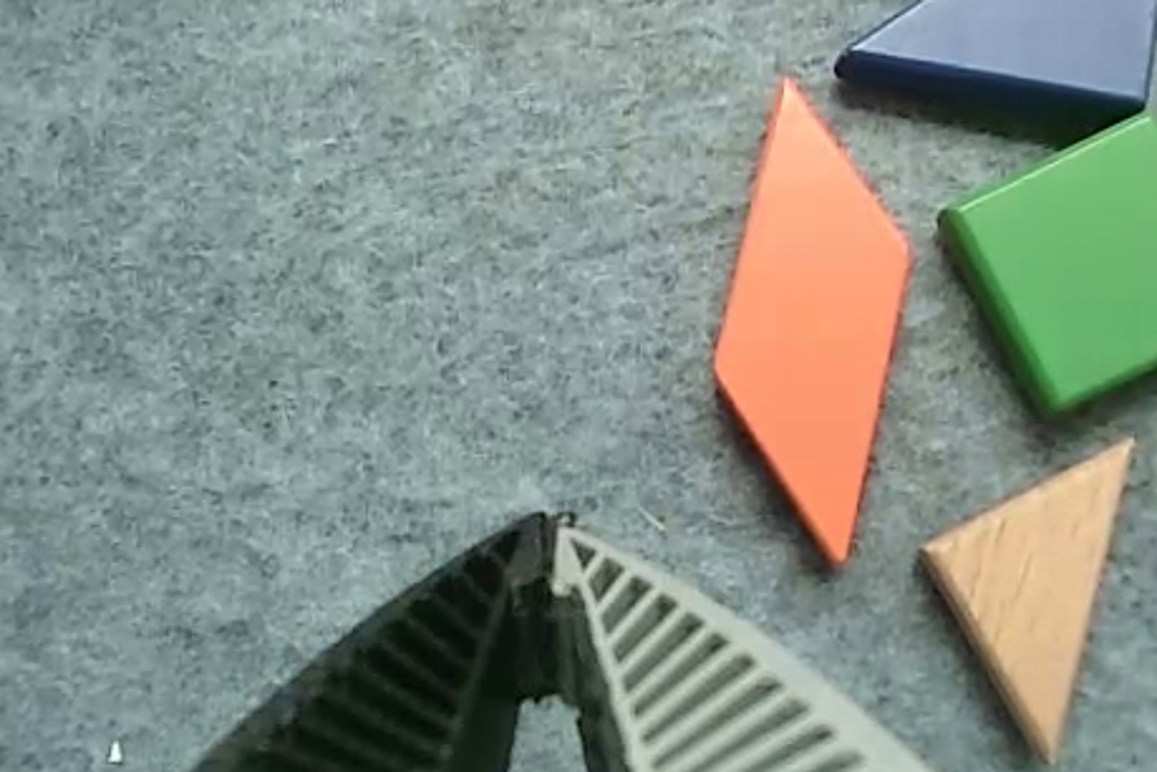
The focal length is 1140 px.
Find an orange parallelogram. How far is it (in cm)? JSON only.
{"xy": [815, 341], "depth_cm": 17.0}
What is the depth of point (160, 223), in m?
0.192
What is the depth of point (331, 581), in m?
0.180
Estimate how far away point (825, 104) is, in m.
0.186
